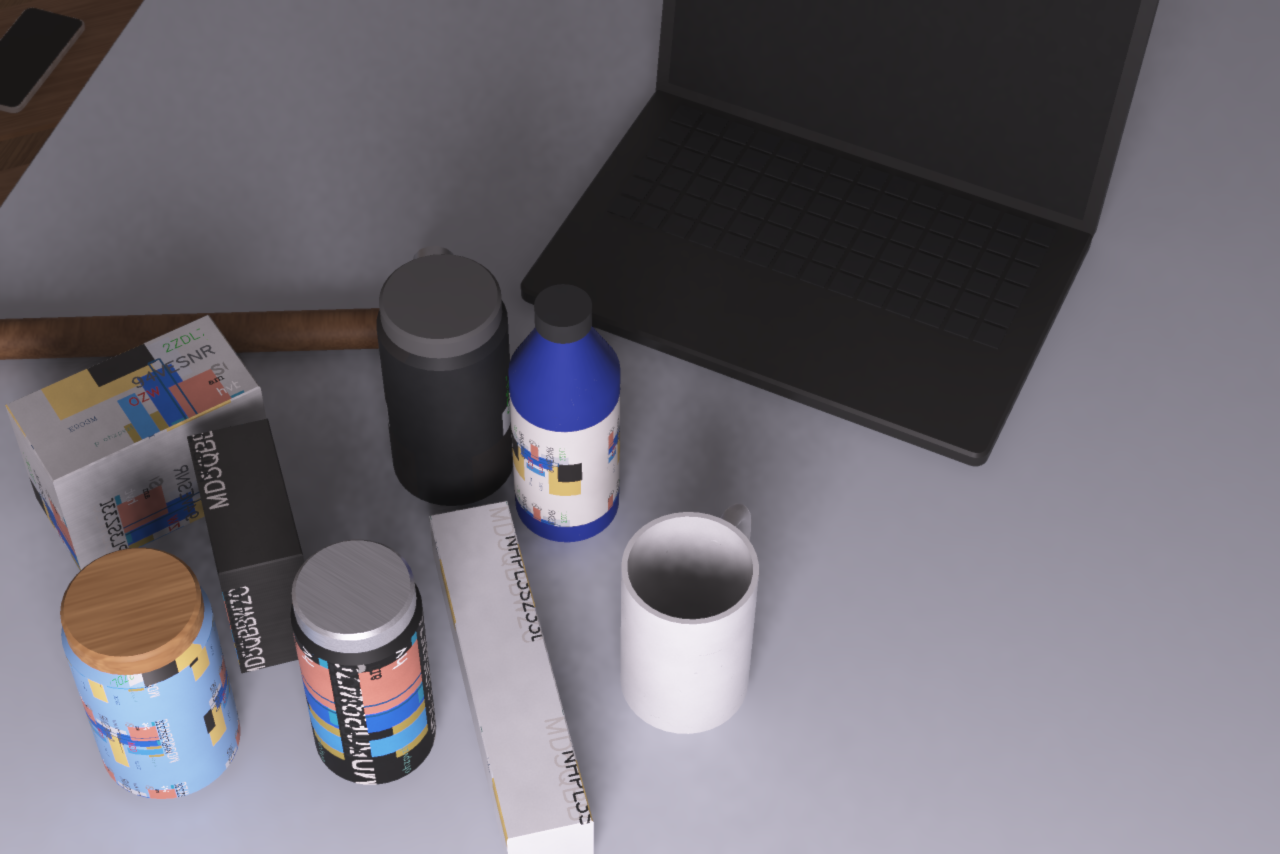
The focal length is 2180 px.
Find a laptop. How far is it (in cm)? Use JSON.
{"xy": [861, 200], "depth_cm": 139.2}
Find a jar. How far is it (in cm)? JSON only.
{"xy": [446, 378], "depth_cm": 115.6}
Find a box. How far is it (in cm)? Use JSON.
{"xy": [250, 538], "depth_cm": 111.9}
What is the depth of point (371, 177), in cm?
141.8
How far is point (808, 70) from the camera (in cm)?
139.3
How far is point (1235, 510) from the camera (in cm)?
125.6
